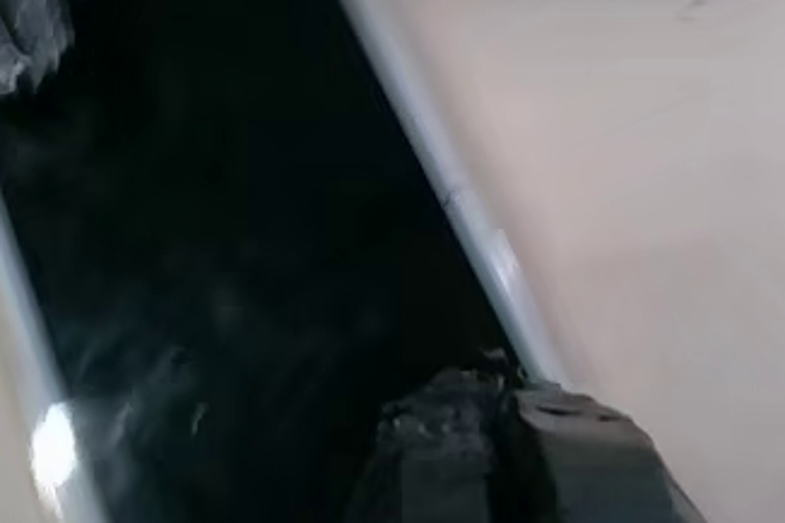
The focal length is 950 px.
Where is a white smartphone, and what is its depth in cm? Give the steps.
Position in the image: (239, 242)
Endpoints: (9, 340), (462, 176)
Size in pixels = √((462 - 9)² + (340 - 176)²) = 482 px
Actual size ≈ 6.1 cm
Depth = focal length × actual size / size in pixels = 950 × 6.1 / 482 = 12.0 cm
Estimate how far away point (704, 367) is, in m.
0.122
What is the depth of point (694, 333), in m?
0.123
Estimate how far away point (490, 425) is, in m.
0.079
